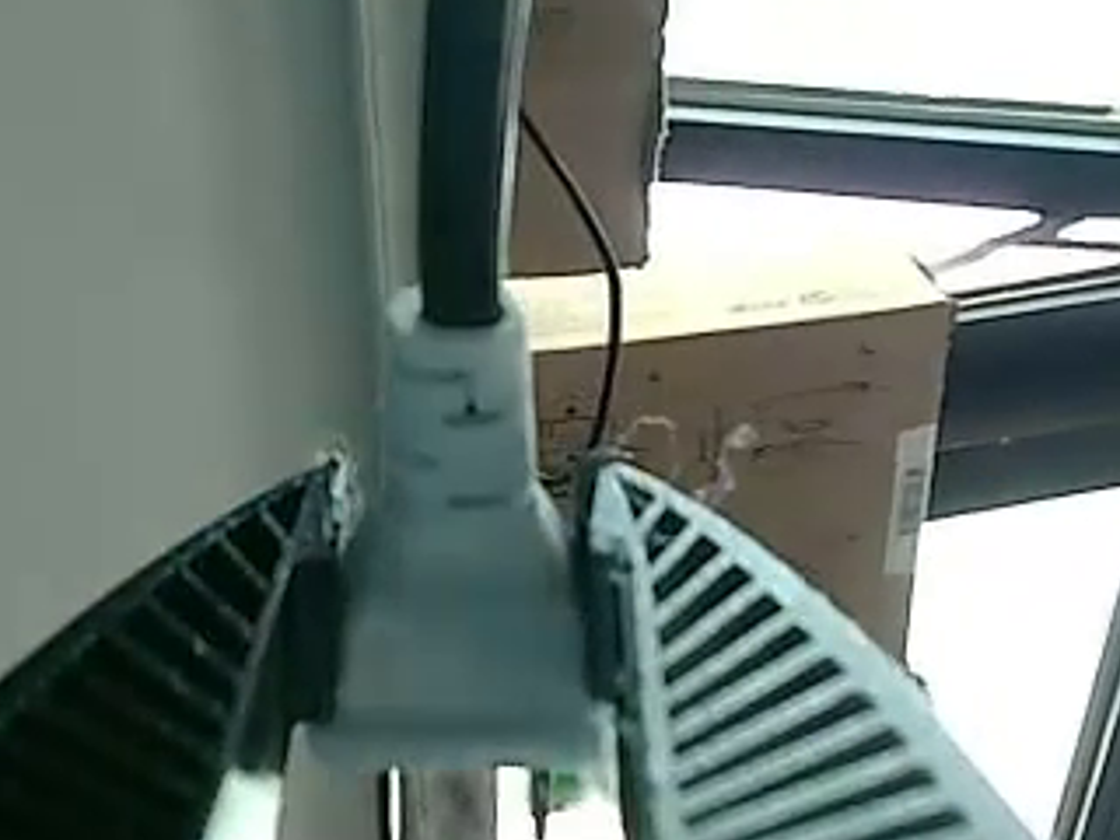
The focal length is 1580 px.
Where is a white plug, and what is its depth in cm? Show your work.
Pixel: (463, 635)
Edges: (456, 764), (469, 331)
Size in pixels = √((469 - 456)² + (764 - 331)²) = 433 px
Physical size ≈ 3.5 cm
Distance = focal length · physical size / size in pixels = 1580 · 3.5 / 433 = 12.8 cm
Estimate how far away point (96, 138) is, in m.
0.42
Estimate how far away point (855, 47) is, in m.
1.10
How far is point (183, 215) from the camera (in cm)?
43.5
